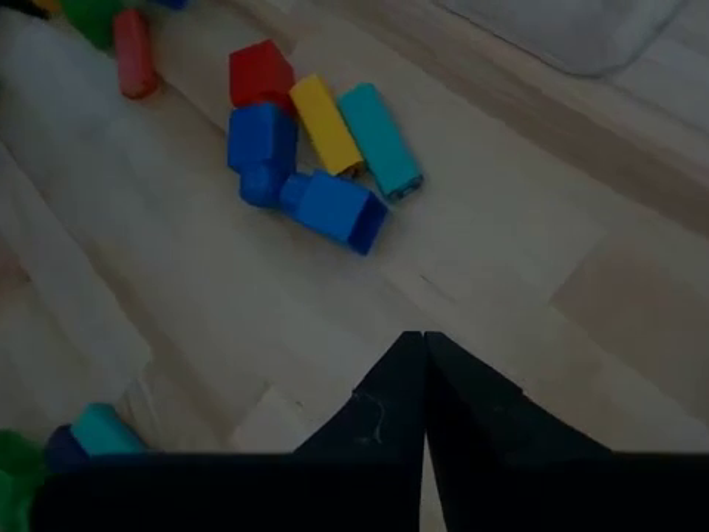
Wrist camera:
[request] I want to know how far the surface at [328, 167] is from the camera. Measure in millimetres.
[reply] 288
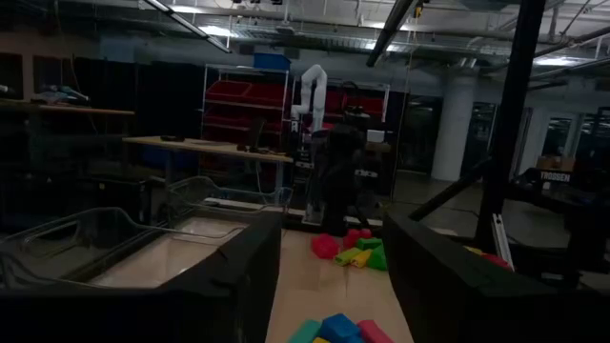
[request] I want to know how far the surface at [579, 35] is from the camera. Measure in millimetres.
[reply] 3872
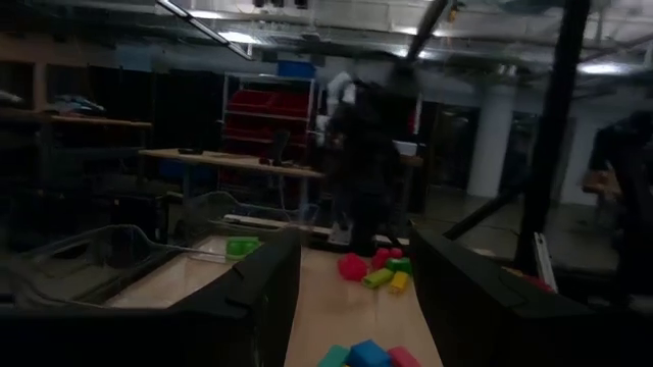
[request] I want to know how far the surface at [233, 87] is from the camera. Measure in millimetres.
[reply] 3764
